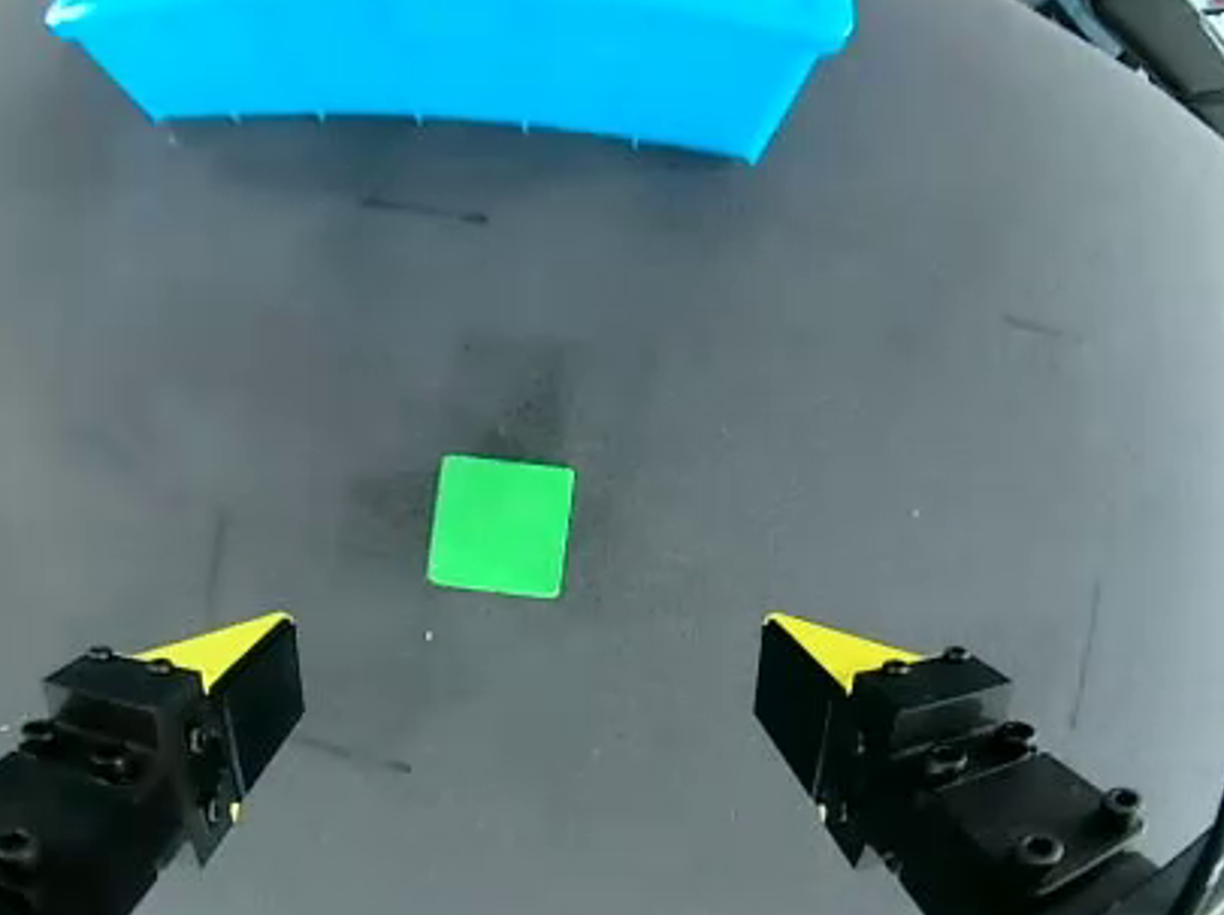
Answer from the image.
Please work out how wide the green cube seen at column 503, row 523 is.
2.9 centimetres
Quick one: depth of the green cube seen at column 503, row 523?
13.4 centimetres
